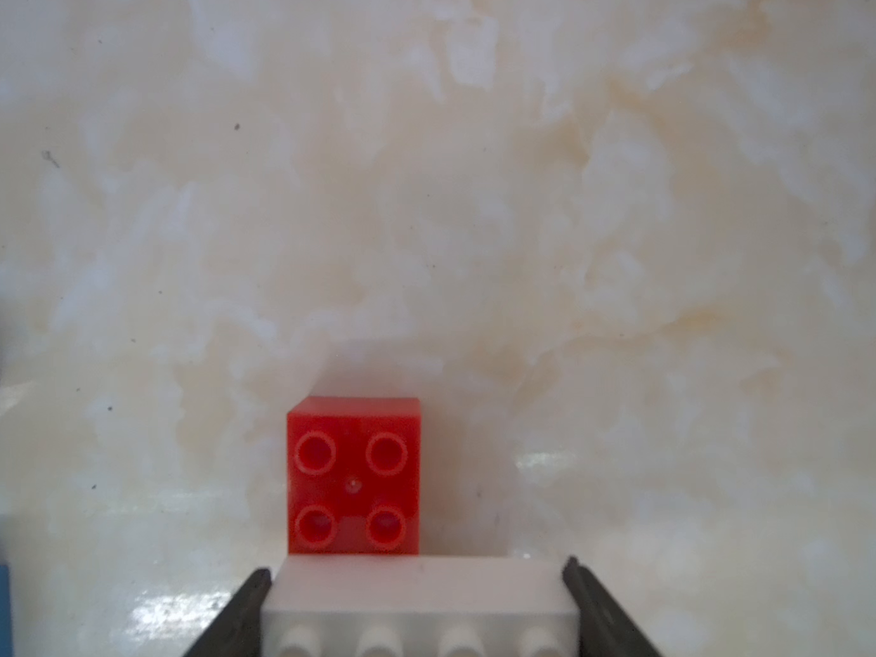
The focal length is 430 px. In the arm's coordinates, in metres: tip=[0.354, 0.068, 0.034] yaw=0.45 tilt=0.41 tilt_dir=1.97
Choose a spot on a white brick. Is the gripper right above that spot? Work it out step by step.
White brick: at (418, 651)
Going straight down, the gripper lands at: (421, 602)
Offset right in the picture ≈ -0.001 m
Offset up in the picture ≈ 0.004 m
Picture right, in the arm's axes = (cos(yaw), sin(yaw)) = (cos(0.45), sin(0.45)) = (0.900, 0.435)
Picture up, in the arm's axes = (-sin(yaw), cos(yaw)) = (-0.435, 0.900)
Move = offset right × picture right + offset up × picture up = -0.001 × (0.900, 0.435) + 0.004 × (-0.435, 0.900) = (-0.003, 0.003) m
New position = tip + move = (0.354, 0.068) + (-0.003, 0.003) = (0.351, 0.071) m
Distance to move = √((-0.003)² + 0.003²) = 0.004 m
Lined up (within 0.02 m)? 0.004 < 0.02, so yes
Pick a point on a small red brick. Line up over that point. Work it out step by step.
Small red brick: at (354, 475)
Going straight down, the gripper lands at: (421, 602)
Offset right in the picture ≈ -0.015 m
Offset up in the picture ≈ 0.027 m
Picture right, in the arm's axes = (cos(yaw), sin(yaw)) = (cos(0.45), sin(0.45)) = (0.900, 0.435)
Picture up, in the arm's axes = (-sin(yaw), cos(yaw)) = (-0.435, 0.900)
Move = offset right × picture right + offset up × picture up = -0.015 × (0.900, 0.435) + 0.027 × (-0.435, 0.900) = (-0.025, 0.018) m
New position = tip + move = (0.354, 0.068) + (-0.025, 0.018) = (0.329, 0.086) m
Distance to move = √((-0.025)² + 0.018²) = 0.031 m
Lined up before the move (within 0.02 m)? 0.031 ≥ 0.02, so no
